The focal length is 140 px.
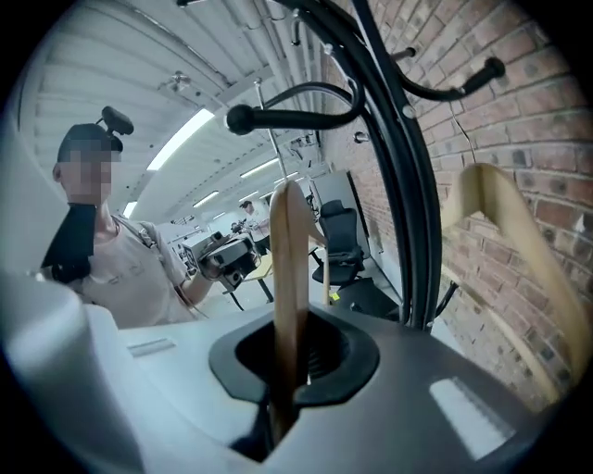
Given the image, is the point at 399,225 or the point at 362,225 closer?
the point at 399,225

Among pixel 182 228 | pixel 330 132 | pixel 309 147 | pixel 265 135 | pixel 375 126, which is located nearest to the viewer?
pixel 375 126

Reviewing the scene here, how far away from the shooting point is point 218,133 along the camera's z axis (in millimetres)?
1867

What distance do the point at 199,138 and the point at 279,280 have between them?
2.818 metres

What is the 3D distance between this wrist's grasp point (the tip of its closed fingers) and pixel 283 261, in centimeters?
4.4

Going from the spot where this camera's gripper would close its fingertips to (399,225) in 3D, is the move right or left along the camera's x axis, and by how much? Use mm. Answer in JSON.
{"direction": "right", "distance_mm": 119}

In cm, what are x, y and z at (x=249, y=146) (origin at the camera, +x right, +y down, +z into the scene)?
(-113.5, -204.0, 282.4)

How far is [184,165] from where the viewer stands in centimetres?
221.3

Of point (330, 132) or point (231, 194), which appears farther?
point (231, 194)

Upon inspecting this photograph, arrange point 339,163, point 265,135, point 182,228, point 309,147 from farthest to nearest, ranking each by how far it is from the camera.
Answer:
1. point 182,228
2. point 309,147
3. point 265,135
4. point 339,163

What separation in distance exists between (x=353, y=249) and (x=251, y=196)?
3952 mm

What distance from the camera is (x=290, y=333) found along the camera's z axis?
0.076 m

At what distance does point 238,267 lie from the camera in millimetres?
300

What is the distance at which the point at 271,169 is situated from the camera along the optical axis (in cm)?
424.8

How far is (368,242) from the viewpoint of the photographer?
2160 millimetres

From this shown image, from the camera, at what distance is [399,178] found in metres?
0.112

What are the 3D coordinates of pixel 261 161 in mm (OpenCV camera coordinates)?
(-1029, -2036, 3548)

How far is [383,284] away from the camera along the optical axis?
169.5 centimetres

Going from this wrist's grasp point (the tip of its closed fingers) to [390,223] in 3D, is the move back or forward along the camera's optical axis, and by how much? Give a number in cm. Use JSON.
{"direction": "forward", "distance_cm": 101.1}

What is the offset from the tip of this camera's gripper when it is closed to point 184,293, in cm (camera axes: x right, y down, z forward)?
(-37.4, 14.0, 26.7)

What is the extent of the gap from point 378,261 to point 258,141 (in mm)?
3372

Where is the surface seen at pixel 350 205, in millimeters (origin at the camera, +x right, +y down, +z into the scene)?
(750, -425, 1949)

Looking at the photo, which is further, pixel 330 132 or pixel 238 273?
pixel 330 132

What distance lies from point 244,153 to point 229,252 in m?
3.631

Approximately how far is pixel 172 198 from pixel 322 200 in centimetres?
433.6

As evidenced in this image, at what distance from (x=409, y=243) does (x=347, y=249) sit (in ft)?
5.066

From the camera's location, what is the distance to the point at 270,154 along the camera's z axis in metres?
3.301
